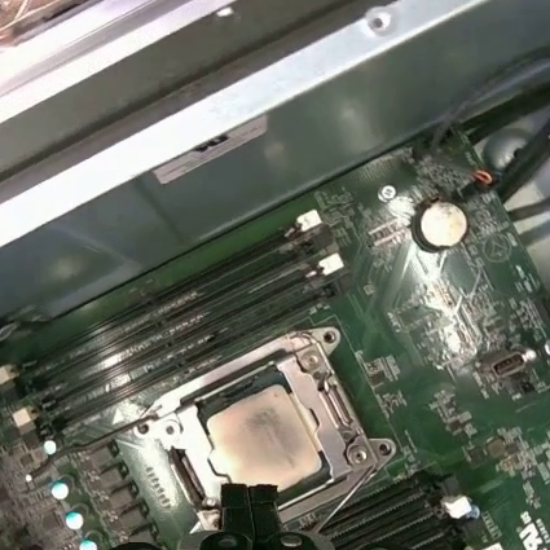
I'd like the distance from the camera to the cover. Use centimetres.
approximately 22.5 cm
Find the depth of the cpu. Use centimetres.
approximately 22.4 cm
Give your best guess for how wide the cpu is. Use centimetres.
approximately 4.4 cm
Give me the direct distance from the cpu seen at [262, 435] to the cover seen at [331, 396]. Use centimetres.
approximately 3.5 cm
